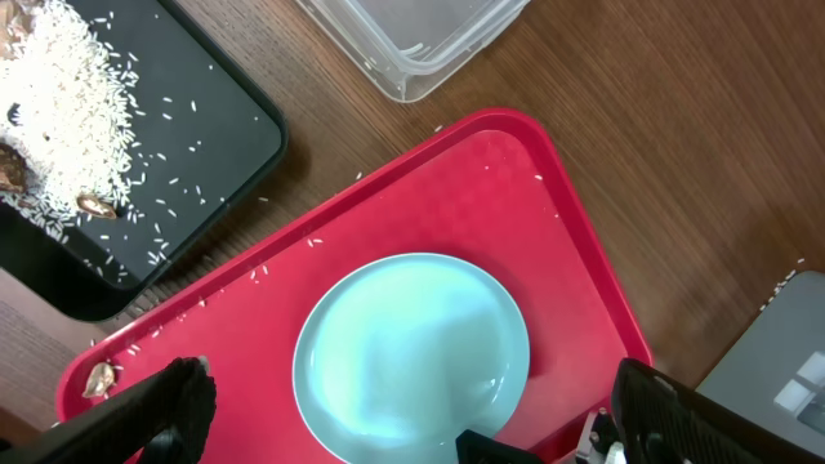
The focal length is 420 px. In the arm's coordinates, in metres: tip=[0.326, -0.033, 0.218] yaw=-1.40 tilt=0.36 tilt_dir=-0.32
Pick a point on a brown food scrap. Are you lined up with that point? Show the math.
Brown food scrap: pixel (99, 378)
Spot straight below the gripper: (360, 234)
Offset right in the image ≈ -0.192 m
Offset up in the image ≈ -0.103 m
Image right, in the arm's axes = (cos(yaw), sin(yaw)) = (cos(-1.40), sin(-1.40)) = (0.170, -0.985)
Image up, in the arm's axes = (-sin(yaw), cos(yaw)) = (0.985, 0.170)
Move = offset right × image right + offset up × image up = -0.192 × (0.170, -0.985) + (-0.103) × (0.985, 0.170) = (-0.134, 0.172) m
Target = tip + move = (0.326, -0.033) + (-0.134, 0.172) = (0.192, 0.139) m
Distance to move = √((-0.134)² + 0.172²) = 0.218 m
Lined up (within 0.02 m)? 0.218 ≥ 0.02, so no
